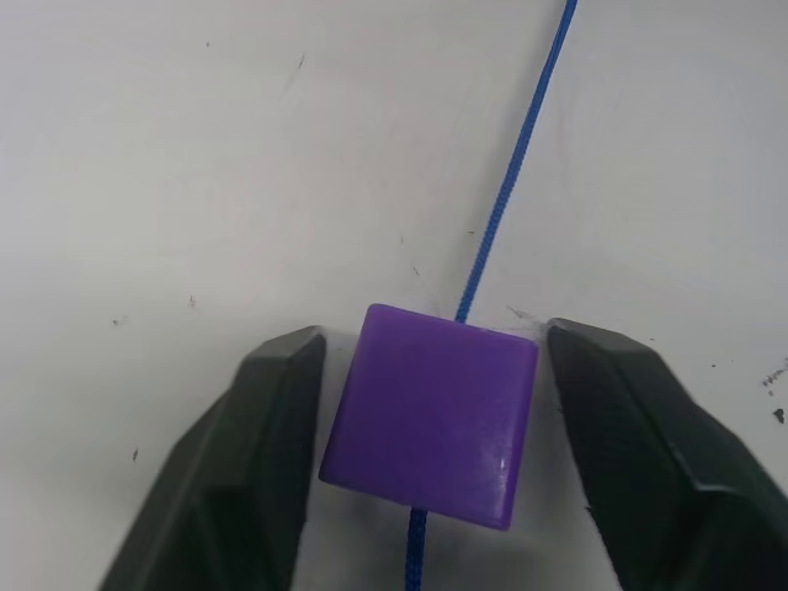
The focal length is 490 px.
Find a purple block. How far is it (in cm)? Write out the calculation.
Position in the image: (427, 434)
Edges: (413, 505), (458, 324)
Span in the image = sqrt((458 - 413)**2 + (505 - 324)**2) = 187 px
True span ~ 3.0 cm
Distance from the camera = focal length * true span / span in the image = 490 * 3.0 / 187 = 7.9 cm
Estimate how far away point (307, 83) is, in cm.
13.0
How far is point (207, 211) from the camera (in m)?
0.118
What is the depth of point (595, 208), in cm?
11.3
